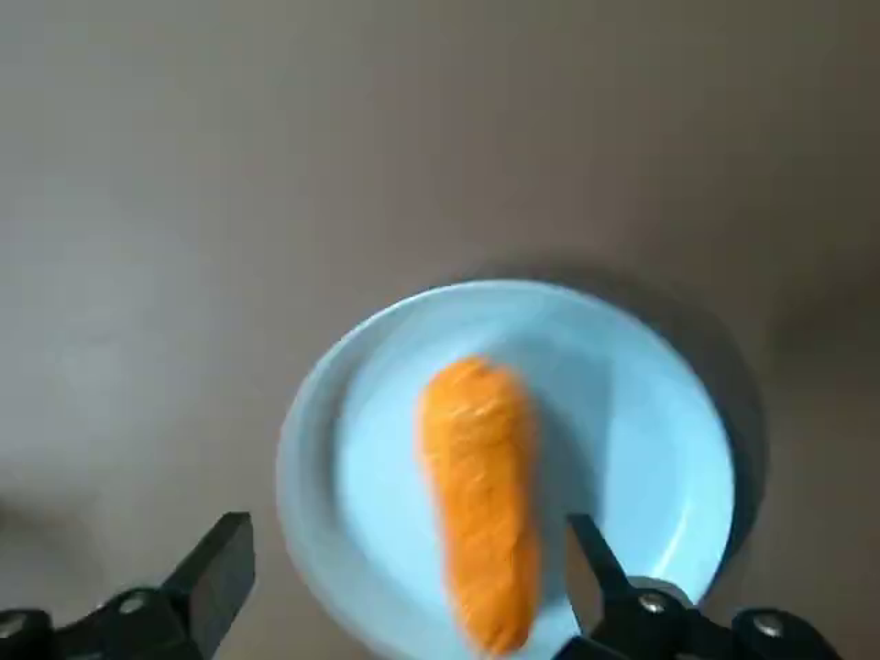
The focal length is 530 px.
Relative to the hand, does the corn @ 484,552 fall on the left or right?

Right.

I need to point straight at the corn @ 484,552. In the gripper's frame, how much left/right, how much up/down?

It's 0.025 metres to the right and 0.038 metres down.

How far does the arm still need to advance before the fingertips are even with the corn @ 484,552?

0.049 metres ahead.

